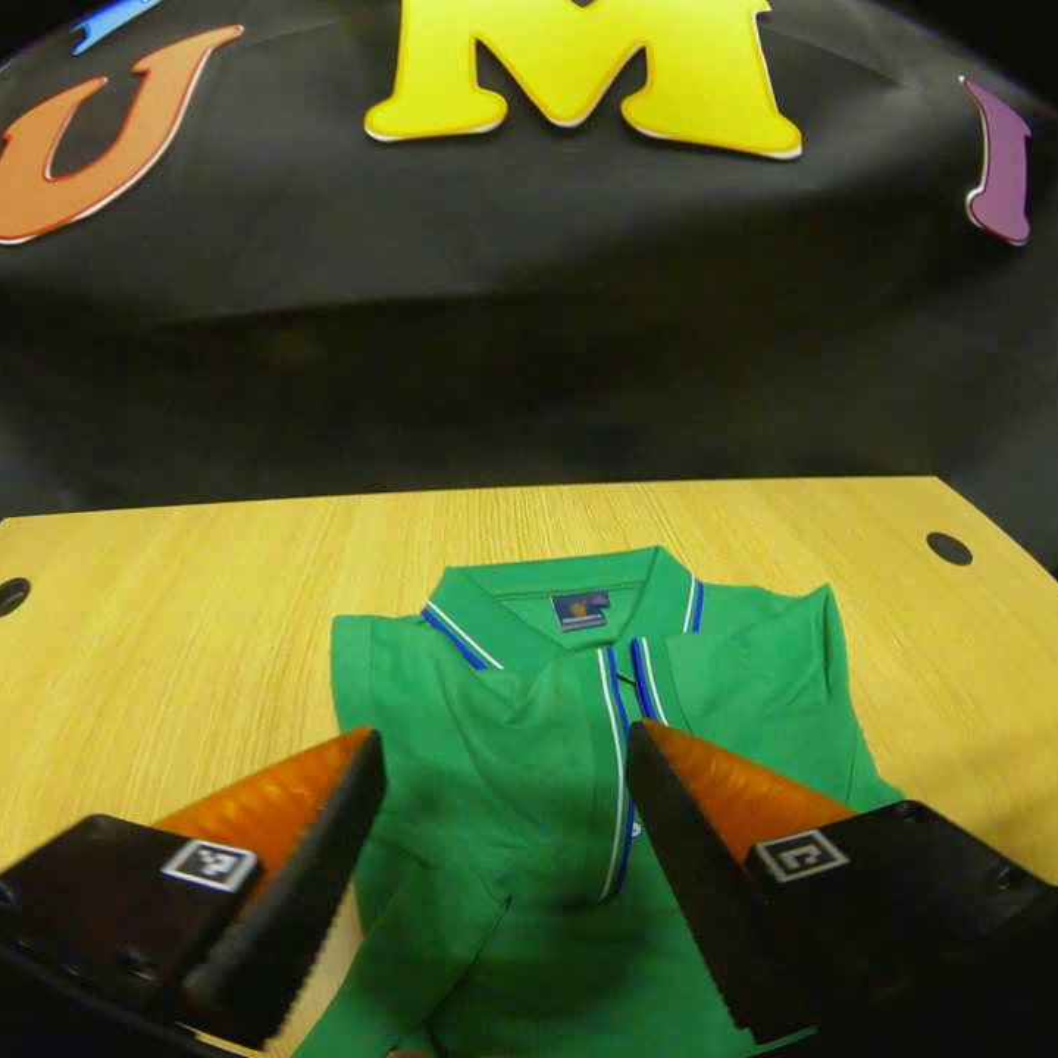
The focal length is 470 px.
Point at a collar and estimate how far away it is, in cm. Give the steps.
Position in the image: (498, 641)
Edge pixels: (432, 624), (701, 596)
Apparent span = √((701 − 432)² + (624 − 596)²) = 270 px
Physical span ≈ 14.7 cm
Distance = focal length × physical span ÷ apparent span = 470 × 14.7 ÷ 270 = 25.6 cm
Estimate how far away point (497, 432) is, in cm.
36.1
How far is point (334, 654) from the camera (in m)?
0.222
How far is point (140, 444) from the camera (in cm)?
32.9
